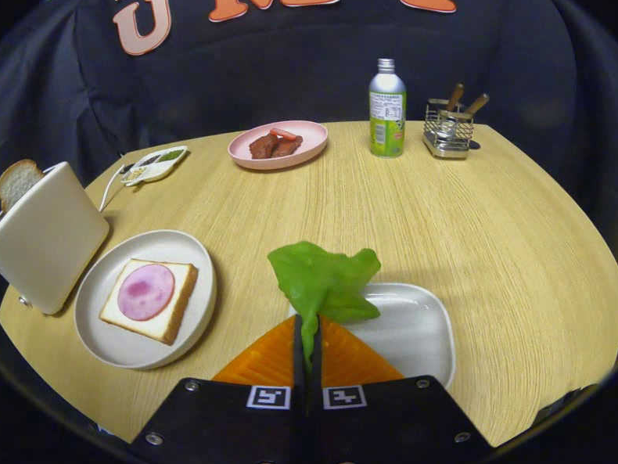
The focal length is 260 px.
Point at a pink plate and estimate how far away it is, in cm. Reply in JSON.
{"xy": [314, 134], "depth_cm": 51.3}
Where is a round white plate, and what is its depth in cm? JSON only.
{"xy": [126, 350], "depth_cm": 16.9}
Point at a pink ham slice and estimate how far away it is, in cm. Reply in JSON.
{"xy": [147, 287], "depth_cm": 21.2}
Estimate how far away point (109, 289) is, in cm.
23.1
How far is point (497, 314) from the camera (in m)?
0.17
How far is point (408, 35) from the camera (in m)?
0.45
